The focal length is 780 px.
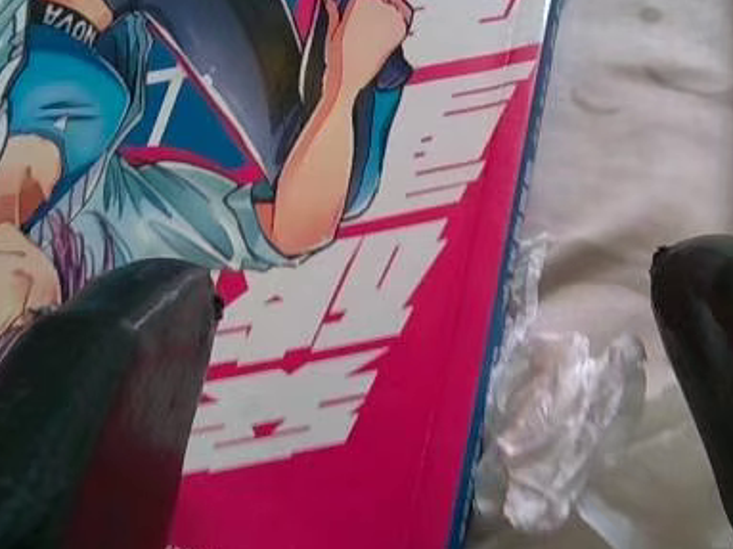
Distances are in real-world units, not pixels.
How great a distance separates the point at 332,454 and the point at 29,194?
74 millimetres

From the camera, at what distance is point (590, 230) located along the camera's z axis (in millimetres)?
132

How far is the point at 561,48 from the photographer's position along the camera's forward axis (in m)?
0.144

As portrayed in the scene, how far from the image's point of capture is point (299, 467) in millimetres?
122

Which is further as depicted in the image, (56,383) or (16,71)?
(16,71)

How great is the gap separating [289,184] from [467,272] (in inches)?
1.42

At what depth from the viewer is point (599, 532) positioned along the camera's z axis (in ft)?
0.379

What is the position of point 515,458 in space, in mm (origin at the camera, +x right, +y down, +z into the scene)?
(24, 29, 120)

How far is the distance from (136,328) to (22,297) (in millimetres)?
73

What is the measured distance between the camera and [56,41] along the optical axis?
15.5 cm

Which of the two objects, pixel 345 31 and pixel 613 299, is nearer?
pixel 613 299

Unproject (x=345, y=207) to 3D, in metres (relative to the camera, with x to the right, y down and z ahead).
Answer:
(-0.004, -0.012, 0.136)

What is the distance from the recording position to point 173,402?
87 mm

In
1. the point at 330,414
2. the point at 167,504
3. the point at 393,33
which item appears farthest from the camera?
the point at 393,33

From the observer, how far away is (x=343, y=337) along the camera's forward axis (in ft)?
0.421

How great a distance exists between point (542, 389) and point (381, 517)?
1.27 inches

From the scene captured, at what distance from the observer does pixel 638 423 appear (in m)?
0.120

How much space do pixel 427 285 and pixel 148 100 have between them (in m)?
0.065

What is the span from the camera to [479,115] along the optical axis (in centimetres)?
13.9

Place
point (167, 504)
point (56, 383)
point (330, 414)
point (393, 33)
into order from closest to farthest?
point (56, 383)
point (167, 504)
point (330, 414)
point (393, 33)

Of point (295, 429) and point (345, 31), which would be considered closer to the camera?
point (295, 429)

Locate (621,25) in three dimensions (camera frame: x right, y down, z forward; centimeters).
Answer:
(5.0, -4.9, 14.5)

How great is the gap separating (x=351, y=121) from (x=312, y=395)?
0.051 m
